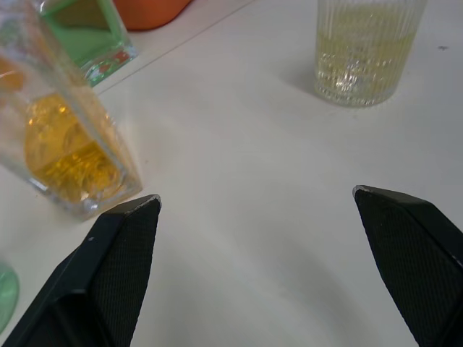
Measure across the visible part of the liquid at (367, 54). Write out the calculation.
Actual size ≈ 6.6 cm
Edges: (317, 52), (406, 56)
Size in the image = √((406 − 317)² + (56 − 52)²) = 89 px
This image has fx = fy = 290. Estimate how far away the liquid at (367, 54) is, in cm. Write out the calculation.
Depth = focal length × actual size / size in the image = 290 × 6.6 / 89 = 21.5 cm
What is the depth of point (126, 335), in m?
0.068
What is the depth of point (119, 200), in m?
0.209
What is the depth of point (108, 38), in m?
0.311
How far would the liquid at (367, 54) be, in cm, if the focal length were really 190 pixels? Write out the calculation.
Depth = focal length × actual size / size in the image = 190 × 6.6 / 89 = 14.1 cm
